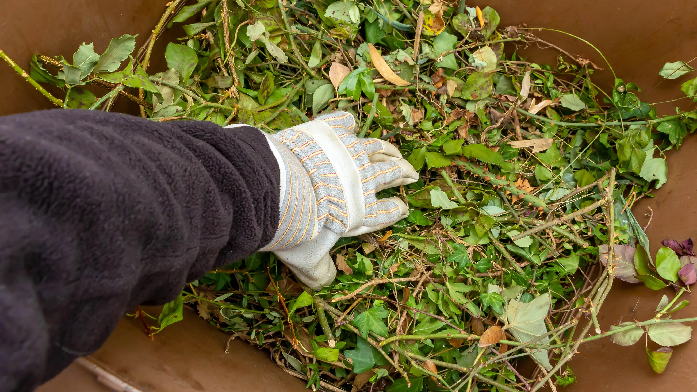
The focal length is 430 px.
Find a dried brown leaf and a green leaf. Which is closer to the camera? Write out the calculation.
Dried brown leaf: pixel (385, 68), depth ≈ 47.6 cm
Green leaf: pixel (530, 323), depth ≈ 41.3 cm
Compare the depths: 41.3 < 47.6
Answer: green leaf
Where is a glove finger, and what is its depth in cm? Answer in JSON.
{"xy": [382, 216], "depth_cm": 41.9}
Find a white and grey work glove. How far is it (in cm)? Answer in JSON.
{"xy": [332, 191], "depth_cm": 38.4}
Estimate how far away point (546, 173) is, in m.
0.48
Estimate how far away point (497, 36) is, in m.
0.52
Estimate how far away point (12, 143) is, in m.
0.18
